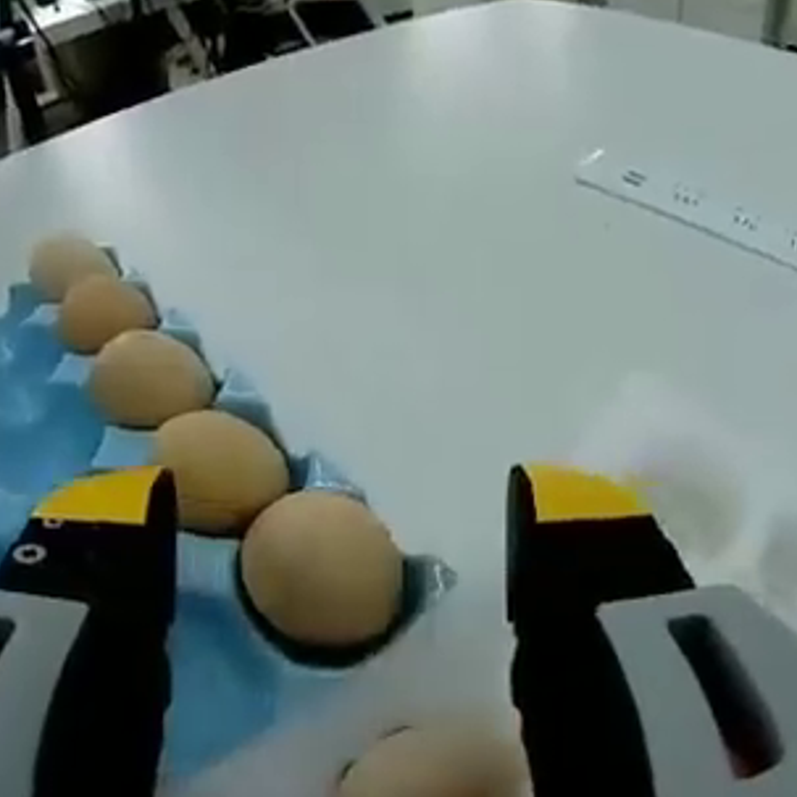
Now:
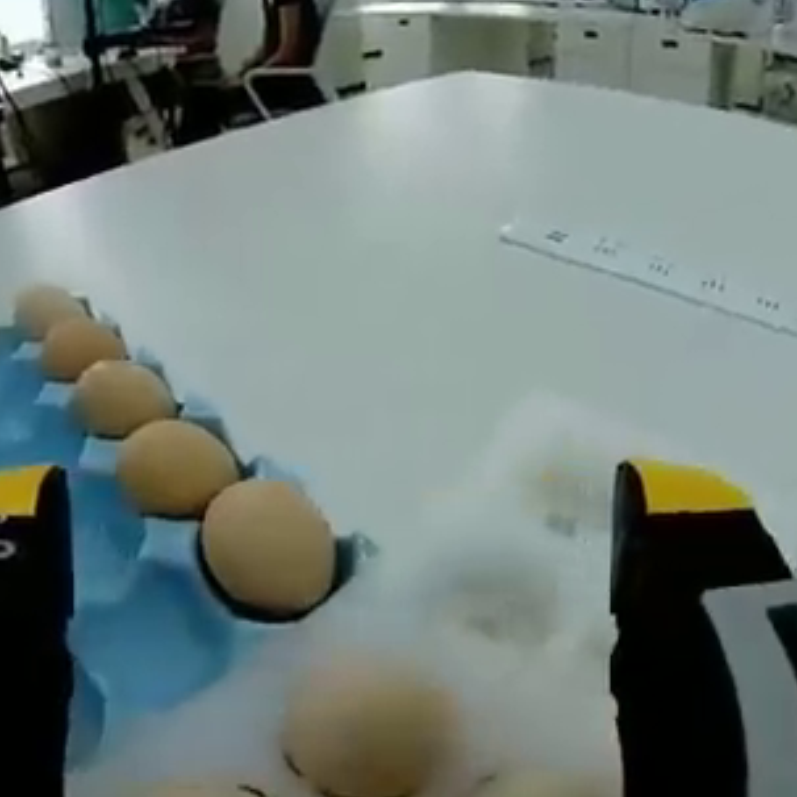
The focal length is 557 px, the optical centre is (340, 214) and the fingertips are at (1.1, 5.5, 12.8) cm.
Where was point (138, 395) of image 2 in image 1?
[167, 376]
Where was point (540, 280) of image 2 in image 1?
[618, 229]
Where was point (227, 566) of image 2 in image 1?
[272, 597]
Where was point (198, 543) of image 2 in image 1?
[238, 568]
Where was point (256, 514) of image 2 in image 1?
[309, 538]
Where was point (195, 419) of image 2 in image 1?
[236, 405]
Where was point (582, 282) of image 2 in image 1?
[663, 234]
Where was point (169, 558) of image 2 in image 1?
[206, 586]
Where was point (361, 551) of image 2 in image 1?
[438, 580]
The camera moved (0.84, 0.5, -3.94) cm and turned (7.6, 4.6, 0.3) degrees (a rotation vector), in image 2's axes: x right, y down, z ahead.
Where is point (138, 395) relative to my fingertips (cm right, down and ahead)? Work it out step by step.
Match in image 1: (167, 376)
Lens distortion: too large to triangulate
Depth ≈ 19.2 cm
Right of the camera ≈ -7.6 cm
Down from the camera ≈ 6.9 cm
From the fingertips = (right, down, depth) - fingertips = (-7.6, 6.9, 19.2) - (1.1, 5.5, 12.8) = (-8.7, 1.4, 6.4) cm
Would the fingertips close on that exact spot? no
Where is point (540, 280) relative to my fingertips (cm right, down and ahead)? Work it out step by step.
Match in image 1: (618, 229)
Lens distortion: too large to triangulate
Depth ≈ 34.2 cm
Right of the camera ≈ 12.9 cm
Down from the camera ≈ 4.3 cm
From the fingertips = (right, down, depth) - fingertips = (12.9, 4.3, 34.2) - (1.1, 5.5, 12.8) = (11.8, -1.2, 21.4) cm
Would the fingertips close on that exact spot? no
